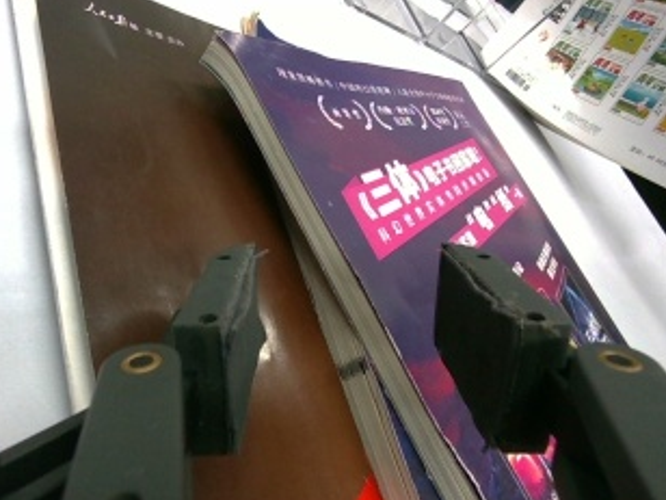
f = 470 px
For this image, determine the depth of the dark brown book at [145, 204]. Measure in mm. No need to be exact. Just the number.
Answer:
116
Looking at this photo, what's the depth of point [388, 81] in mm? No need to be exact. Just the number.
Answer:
209
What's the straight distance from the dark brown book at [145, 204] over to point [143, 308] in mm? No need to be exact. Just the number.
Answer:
28
